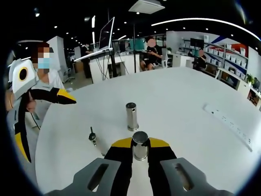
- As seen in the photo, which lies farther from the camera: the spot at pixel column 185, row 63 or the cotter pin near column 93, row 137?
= spot at pixel column 185, row 63
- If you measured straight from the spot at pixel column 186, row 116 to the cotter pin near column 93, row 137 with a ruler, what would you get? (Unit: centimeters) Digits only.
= 22.8
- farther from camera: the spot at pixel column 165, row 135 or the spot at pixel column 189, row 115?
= spot at pixel column 189, row 115
